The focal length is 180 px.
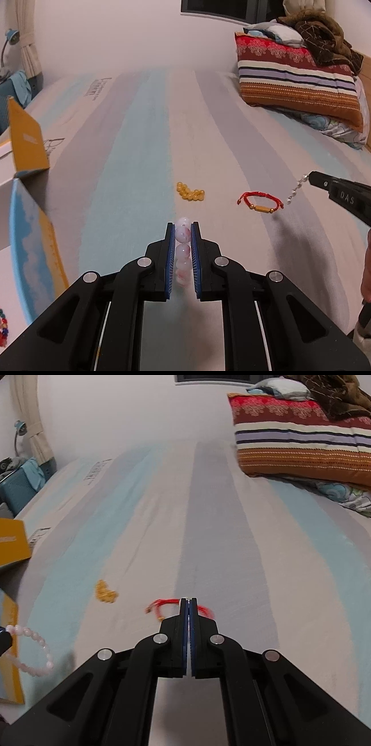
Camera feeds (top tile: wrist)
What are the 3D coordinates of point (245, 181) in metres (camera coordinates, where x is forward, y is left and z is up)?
(0.347, -0.122, 0.009)

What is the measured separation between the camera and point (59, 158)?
362 millimetres

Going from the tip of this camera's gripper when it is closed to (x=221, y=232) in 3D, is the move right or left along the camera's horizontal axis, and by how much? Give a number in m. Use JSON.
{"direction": "right", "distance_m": 0.059}

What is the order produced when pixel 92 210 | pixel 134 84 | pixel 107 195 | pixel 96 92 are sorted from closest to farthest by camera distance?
1. pixel 92 210
2. pixel 107 195
3. pixel 96 92
4. pixel 134 84

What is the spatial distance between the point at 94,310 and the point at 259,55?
0.923 metres

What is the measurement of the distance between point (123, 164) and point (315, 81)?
0.846 m

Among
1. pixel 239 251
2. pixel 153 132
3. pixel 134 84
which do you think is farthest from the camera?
pixel 134 84

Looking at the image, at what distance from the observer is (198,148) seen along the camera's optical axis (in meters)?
0.419

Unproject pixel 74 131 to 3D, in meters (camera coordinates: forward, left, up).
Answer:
(0.458, 0.349, 0.172)

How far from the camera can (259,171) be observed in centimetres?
37.3

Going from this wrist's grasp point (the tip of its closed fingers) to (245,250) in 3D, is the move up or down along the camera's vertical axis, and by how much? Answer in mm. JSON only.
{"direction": "down", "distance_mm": 61}

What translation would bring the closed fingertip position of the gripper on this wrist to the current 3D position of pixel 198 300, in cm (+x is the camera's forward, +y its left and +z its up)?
(6.0, -1.9, -11.2)

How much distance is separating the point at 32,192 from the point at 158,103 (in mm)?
529

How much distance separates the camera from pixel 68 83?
28.95 inches

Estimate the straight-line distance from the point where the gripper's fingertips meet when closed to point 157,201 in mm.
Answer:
171

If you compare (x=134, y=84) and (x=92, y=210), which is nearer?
(x=92, y=210)

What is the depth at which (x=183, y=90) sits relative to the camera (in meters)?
0.715

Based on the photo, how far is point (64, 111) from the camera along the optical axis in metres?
0.566

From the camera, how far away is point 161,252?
0.085 m

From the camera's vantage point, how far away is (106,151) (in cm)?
38.8

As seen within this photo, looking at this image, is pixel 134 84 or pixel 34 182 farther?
pixel 134 84

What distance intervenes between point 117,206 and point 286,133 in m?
0.607

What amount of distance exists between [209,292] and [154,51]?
1.164m

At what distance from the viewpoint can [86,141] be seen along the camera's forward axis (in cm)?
41.7

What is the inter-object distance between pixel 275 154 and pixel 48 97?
1082 mm

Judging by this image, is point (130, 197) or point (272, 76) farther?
point (272, 76)

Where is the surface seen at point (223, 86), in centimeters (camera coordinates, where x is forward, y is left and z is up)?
(79.7, -20.3, 51.7)
